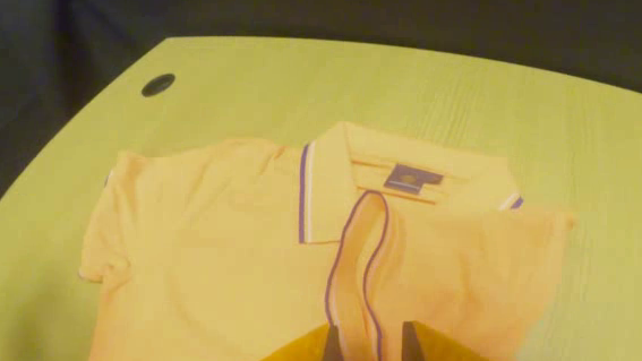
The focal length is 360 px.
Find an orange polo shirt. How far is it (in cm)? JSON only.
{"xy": [369, 230], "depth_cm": 21.6}
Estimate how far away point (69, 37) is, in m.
0.550
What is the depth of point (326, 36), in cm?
46.0
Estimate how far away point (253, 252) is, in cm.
24.1
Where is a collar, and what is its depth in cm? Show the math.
Location: (349, 151)
Edge pixels: (299, 189), (482, 155)
Apparent size = √((482 − 299)² + (189 − 155)²) = 186 px
Real size ≈ 14.5 cm
Distance from the camera = focal length × real size / apparent size = 360 × 14.5 / 186 = 28.1 cm
